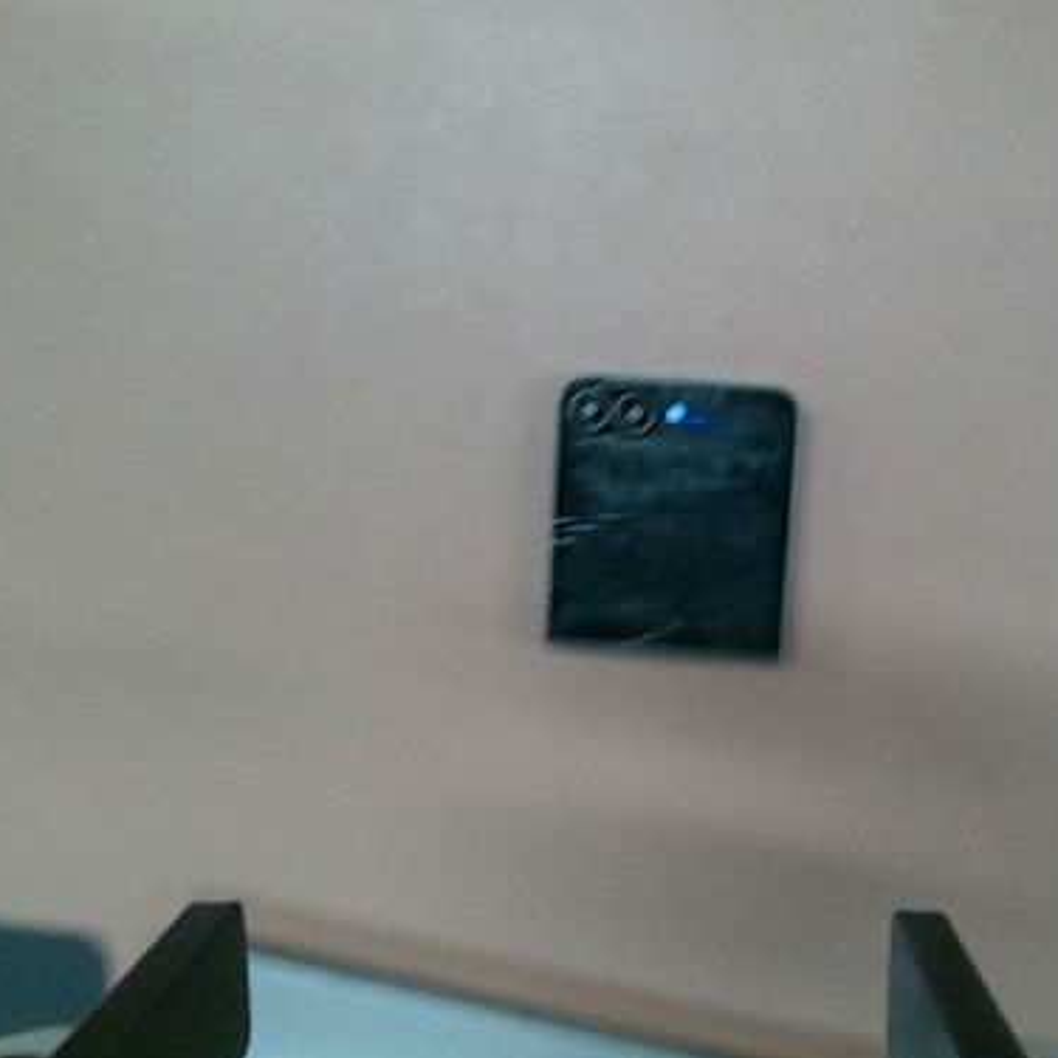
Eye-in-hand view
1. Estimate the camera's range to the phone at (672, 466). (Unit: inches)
It's roughly 13.0 in from the lens.
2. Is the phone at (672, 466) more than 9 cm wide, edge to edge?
No.
